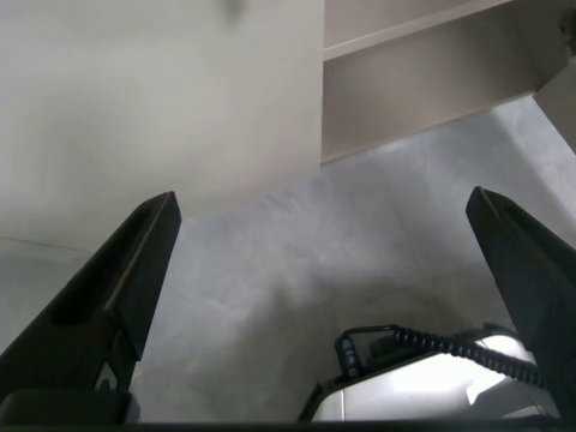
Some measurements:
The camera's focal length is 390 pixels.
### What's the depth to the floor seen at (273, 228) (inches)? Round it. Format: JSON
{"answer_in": 29}

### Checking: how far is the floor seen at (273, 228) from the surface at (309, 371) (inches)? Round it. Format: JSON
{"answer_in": 10}

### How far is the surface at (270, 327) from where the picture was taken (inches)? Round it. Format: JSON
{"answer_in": 28}

